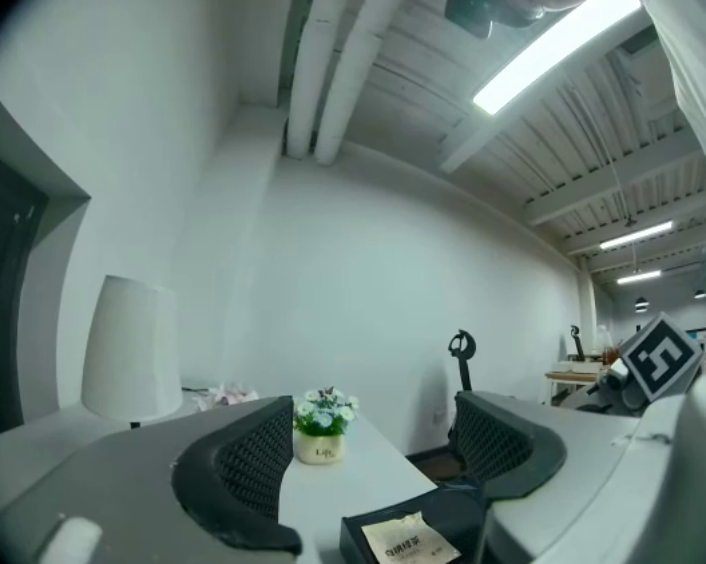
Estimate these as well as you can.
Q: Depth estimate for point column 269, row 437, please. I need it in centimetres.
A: about 6.8cm
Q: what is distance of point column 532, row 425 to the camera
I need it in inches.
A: about 1.5in
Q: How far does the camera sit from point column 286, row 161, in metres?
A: about 1.408m
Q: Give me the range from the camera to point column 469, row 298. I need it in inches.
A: about 64.9in
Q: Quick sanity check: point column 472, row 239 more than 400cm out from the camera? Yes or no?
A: no
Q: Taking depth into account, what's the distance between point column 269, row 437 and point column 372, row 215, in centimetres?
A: about 156.9cm
